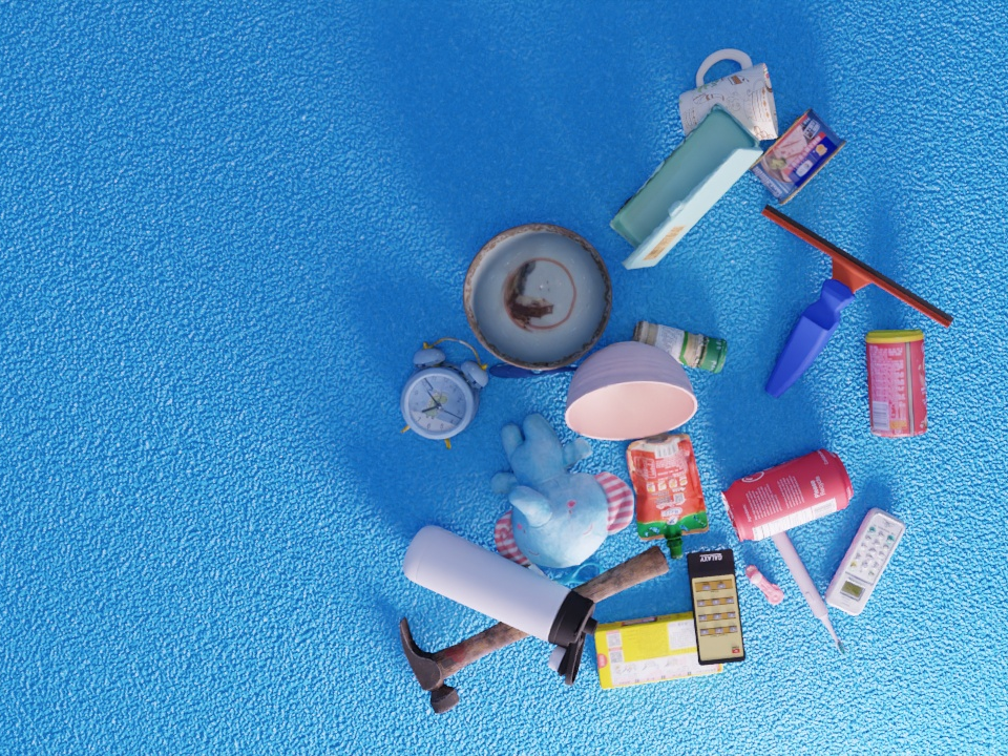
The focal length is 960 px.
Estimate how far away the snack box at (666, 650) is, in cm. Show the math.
Endpoints: (600, 682), (723, 665)
True size ≈ 15.1 cm
Size in the image = √((723 − 600)² + (682 − 665)²) = 124 px
Distance = focal length × true size ÷ size in the image = 960 × 15.1 ÷ 124 = 116.9 cm
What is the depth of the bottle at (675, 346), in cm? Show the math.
Endpoints: (633, 335), (725, 358)
True size ≈ 11.1 cm
Size in the image = √((725 − 633)² + (358 − 335)²) = 95 px
Distance = focal length × true size ÷ size in the image = 960 × 11.1 ÷ 95 = 112.2 cm
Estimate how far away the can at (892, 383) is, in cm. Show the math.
Endpoints: (894, 329), (899, 437)
True size ≈ 12.7 cm
Size in the image = √((899 − 894)² + (437 − 329)²) = 108 px
Distance = focal length × true size ÷ size in the image = 960 × 12.7 ÷ 108 = 112.9 cm
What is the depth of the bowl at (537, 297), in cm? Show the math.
Endpoints: (462, 296), (611, 296)
True size ≈ 16.7 cm
Size in the image = 611 − 462 = 149 px
Distance = focal length × true size ÷ size in the image = 960 × 16.7 ÷ 149 = 107.6 cm
